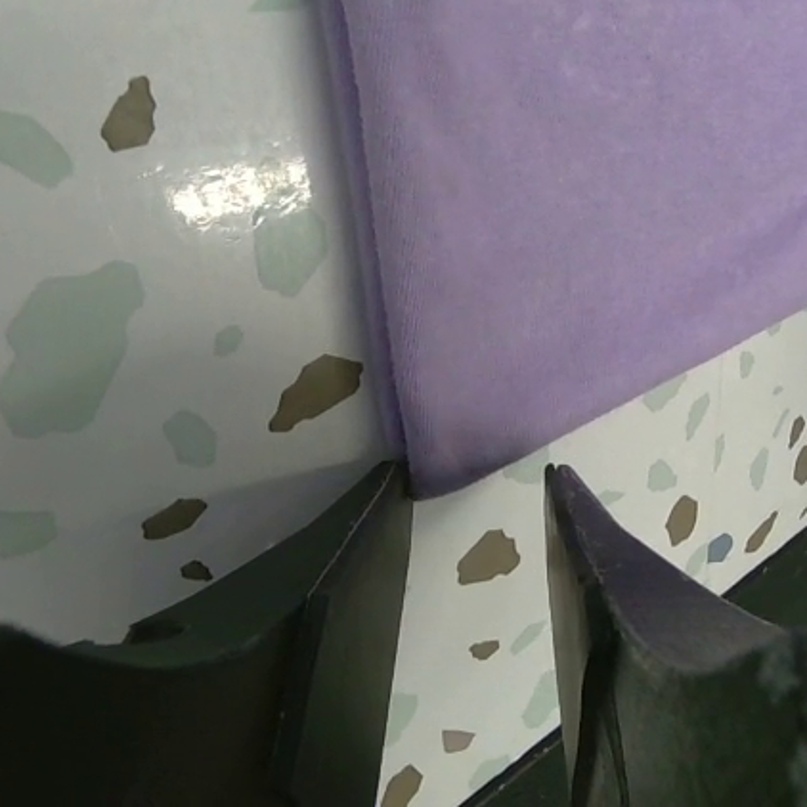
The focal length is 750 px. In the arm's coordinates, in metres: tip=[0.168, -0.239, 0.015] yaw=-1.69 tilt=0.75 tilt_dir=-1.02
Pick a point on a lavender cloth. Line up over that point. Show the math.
Lavender cloth: pixel (649, 119)
Going straight down, the gripper lands at: (457, 464)
Error right in the image ≈ 0.051 m
Error up in the image ≈ 0.065 m
Image right, in the arm's axes = (cos(yaw), sin(yaw)) = (cos(-1.69), sin(-1.69)) = (-0.119, -0.993)
Image up, in the arm's axes = (-sin(yaw), cos(yaw)) = (0.993, -0.119)
Move = error right × image right + error up × image up = 0.051 × (-0.119, -0.993) + 0.065 × (0.993, -0.119) = (0.058, -0.058) m
Goal = tip + move = (0.168, -0.239) + (0.058, -0.058) = (0.226, -0.297) m
Distance to move = √(0.058² + (-0.058)²) = 0.082 m
Lined up before the move (within 0.02 m)? 0.082 ≥ 0.02, so no
